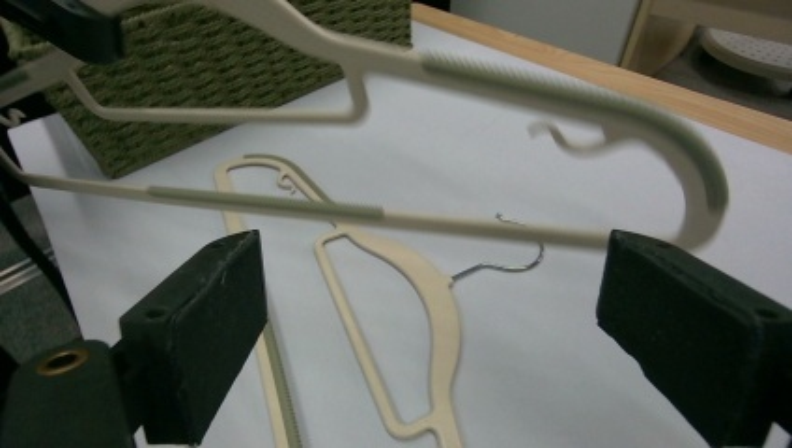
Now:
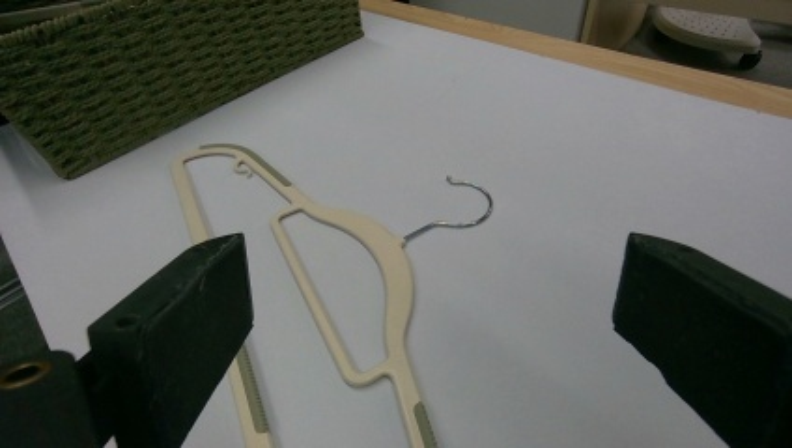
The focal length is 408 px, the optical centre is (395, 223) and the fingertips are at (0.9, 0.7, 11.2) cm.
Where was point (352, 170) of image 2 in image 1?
[397, 197]
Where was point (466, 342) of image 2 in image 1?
[514, 401]
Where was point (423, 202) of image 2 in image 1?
[471, 240]
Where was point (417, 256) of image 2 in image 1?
[465, 299]
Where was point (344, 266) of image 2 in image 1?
[389, 301]
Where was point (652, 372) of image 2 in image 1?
out of view
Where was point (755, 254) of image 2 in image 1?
out of view
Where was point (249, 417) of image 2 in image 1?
out of view
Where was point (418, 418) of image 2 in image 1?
out of view
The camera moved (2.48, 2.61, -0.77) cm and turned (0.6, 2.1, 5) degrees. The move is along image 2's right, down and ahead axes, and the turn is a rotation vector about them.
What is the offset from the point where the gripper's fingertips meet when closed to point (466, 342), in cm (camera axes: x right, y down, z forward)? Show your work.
In image 1: (514, 401)
Lens distortion: small
Corrected for the turn = (514, 401) rotated by (-0.6, -2.1, -5) degrees = (514, 394)
Shift in y = 394 - 342 = 52 px
Pixels from centre = 394 - 223 = 171 px
Depth = (focal length × move down - pixels from centre × move ahead) / shift = (408 × 2.61 - 171 × (-0.77)) / 52 = (1064.88 - (-131.67)) / 52 = 1196.55 / 52 = 23.0 cm
Right of the camera = (x - centre x) × depth / focal length = (466 - 395) × 23.0 / 408 = 4.0 cm
Down from the camera = (y - centre y) × depth / focal length = (342 - 223) × 23.0 / 408 = 6.7 cm
From the fingertips = (right, down, depth) - fingertips = (4.0, 6.7, 23.0) - (0.9, 0.7, 11.2) = (3.1, 6.0, 11.8) cm
Would the fingertips close on that exact spot? no
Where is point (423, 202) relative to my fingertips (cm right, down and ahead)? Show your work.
In image 1: (471, 240)
Lens distortion: small
Corrected for the turn = (471, 240) rotated by (-0.6, -2.1, -5) degrees = (457, 238)
Shift in y = 238 - 202 = 36 px
Pixels from centre = 238 - 223 = 15 px
Depth = (focal length × move down - pixels from centre × move ahead) / shift = (408 × 2.61 - 15 × (-0.77)) / 36 = (1064.88 - (-11.55)) / 36 = 1076.43 / 36 = 29.9 cm
Right of the camera = (x - centre x) × depth / focal length = (423 - 395) × 29.9 / 408 = 2.1 cm
Down from the camera = (y - centre y) × depth / focal length = (202 - 223) × 29.9 / 408 = -1.5 cm
From the fingertips = (right, down, depth) - fingertips = (2.1, -1.5, 29.9) - (0.9, 0.7, 11.2) = (1.2, -2.2, 18.7) cm
Would the fingertips close on that exact spot? no
